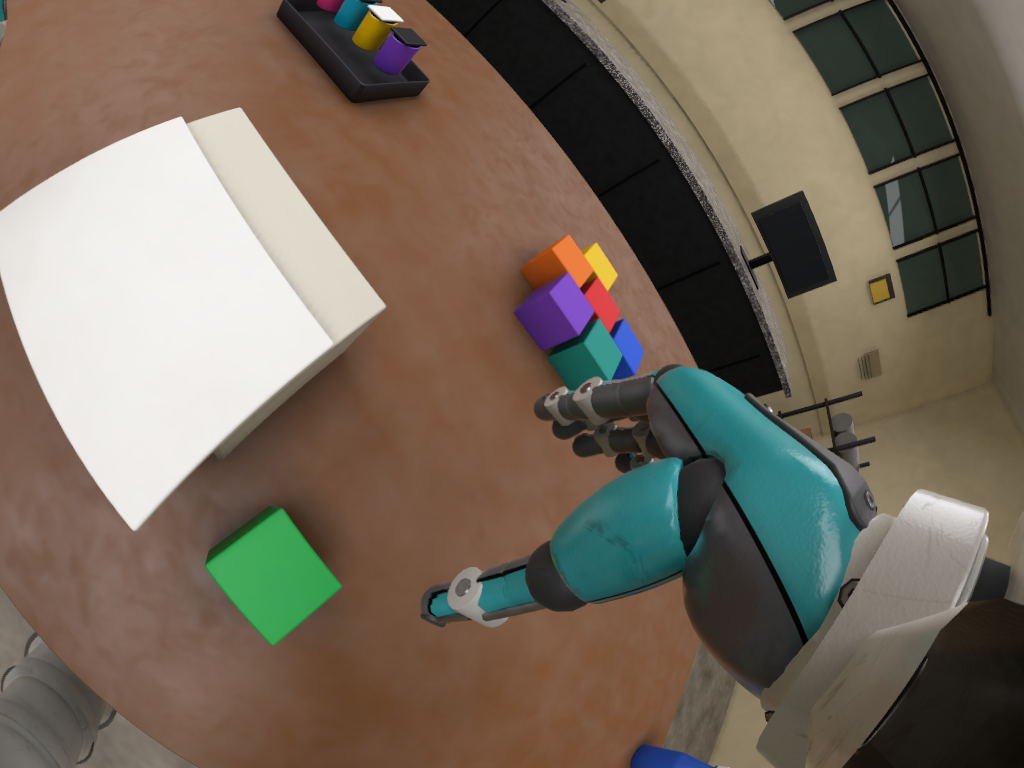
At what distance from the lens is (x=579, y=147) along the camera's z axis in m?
1.888

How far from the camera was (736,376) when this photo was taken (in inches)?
89.77

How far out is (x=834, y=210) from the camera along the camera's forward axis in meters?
2.826

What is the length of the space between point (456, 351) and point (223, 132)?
0.844 feet

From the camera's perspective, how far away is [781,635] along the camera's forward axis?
0.099 ft

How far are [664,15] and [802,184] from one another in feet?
7.529

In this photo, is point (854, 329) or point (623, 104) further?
point (854, 329)

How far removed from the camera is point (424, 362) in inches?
12.33

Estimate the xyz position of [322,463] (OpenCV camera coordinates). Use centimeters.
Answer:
(-12.7, 5.3, 23.4)

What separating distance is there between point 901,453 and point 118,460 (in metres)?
6.051

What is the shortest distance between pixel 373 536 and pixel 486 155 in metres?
0.471

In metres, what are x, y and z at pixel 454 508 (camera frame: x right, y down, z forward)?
(-0.046, 0.099, 0.295)

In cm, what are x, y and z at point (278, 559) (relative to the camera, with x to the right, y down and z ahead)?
(-11.7, 8.8, 15.4)

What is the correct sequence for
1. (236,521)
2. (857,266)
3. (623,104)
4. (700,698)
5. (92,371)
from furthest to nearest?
(857,266) > (700,698) > (623,104) > (236,521) > (92,371)

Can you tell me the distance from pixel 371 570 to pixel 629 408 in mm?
225

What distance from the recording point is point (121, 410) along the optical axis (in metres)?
0.097

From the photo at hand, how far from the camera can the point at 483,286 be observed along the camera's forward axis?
1.262ft

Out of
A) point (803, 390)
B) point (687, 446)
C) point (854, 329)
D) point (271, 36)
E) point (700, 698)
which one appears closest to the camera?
point (687, 446)

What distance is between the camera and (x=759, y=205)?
326.1 centimetres

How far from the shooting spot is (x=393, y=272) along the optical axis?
1.029 ft

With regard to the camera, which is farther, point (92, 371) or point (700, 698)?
point (700, 698)

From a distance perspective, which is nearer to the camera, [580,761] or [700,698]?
[580,761]

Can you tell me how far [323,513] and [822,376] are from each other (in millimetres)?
5614
